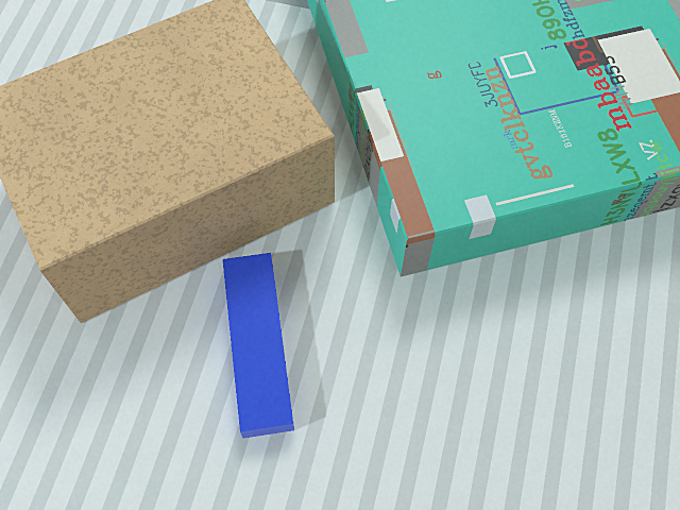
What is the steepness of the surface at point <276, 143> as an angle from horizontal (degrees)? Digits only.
0

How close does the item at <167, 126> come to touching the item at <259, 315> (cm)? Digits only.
0.7

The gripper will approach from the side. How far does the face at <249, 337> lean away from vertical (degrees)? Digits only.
90

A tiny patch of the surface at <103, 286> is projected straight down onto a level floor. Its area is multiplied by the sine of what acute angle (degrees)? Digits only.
0

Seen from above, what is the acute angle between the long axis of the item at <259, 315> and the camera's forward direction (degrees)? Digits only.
9

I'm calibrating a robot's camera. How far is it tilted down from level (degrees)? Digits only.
64

